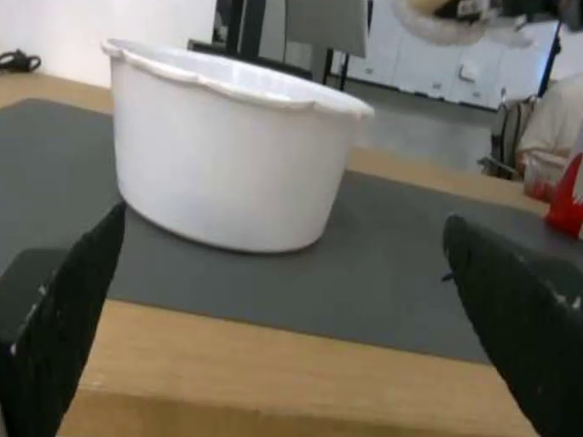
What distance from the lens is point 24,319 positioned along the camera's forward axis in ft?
0.249

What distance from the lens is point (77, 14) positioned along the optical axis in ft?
2.315

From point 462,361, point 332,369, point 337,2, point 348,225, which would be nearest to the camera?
point 332,369

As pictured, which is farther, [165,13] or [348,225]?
[165,13]

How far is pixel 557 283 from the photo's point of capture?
0.093m

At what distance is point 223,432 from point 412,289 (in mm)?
198

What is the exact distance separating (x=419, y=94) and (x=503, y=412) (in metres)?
2.944

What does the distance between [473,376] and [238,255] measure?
16.7 cm

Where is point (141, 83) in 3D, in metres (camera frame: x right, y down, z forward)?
(-0.102, -0.068, 0.271)

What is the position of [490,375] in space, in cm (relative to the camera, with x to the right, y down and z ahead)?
(12.6, 7.5, 27.3)

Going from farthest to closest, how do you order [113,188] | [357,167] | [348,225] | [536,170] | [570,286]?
[536,170]
[357,167]
[348,225]
[113,188]
[570,286]

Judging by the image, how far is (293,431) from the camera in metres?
0.206

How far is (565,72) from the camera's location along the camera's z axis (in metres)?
3.165

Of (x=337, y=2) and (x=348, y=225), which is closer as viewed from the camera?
(x=348, y=225)

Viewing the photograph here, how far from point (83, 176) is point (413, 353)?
0.968 feet

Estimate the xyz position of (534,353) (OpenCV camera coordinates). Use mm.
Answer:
(53, 22, 95)

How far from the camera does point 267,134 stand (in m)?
0.273

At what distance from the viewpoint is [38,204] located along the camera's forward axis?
0.959 ft

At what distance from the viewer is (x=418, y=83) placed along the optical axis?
115.88 inches

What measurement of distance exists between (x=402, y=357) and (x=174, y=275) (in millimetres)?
150

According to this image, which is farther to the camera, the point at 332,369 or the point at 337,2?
the point at 337,2

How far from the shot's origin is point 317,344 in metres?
0.250

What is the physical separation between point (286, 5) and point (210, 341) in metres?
1.991
